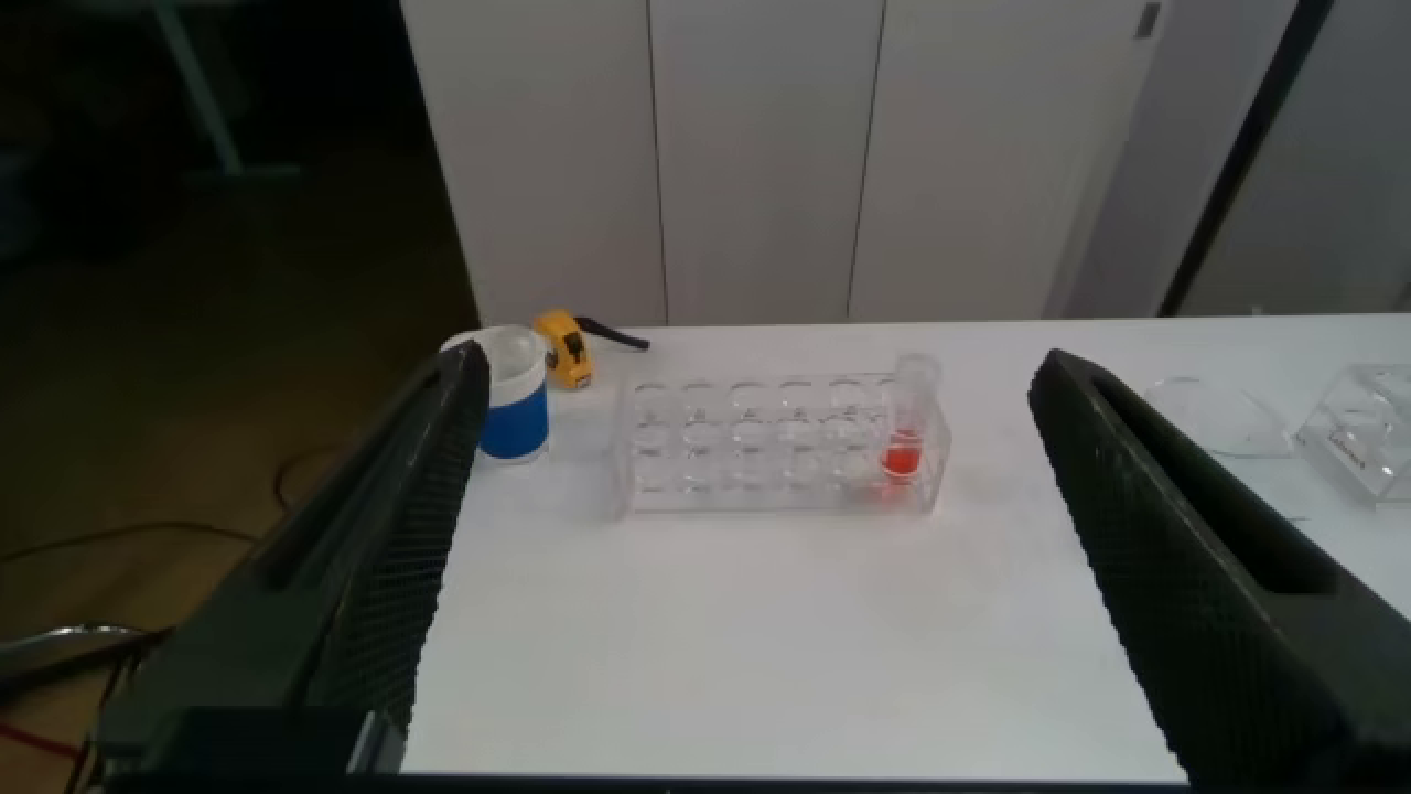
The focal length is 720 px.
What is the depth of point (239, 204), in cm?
278.0
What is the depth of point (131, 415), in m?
1.833
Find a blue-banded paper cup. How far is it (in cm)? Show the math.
Location: (516, 420)
Endpoints: (487, 329), (535, 457)
Size in the image = √((535 - 487)² + (457 - 329)²) = 137 px
Real size ≈ 10.9 cm
Distance from the camera = focal length · real size / size in the image = 720 · 10.9 / 137 = 57.3 cm
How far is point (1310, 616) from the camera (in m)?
0.070
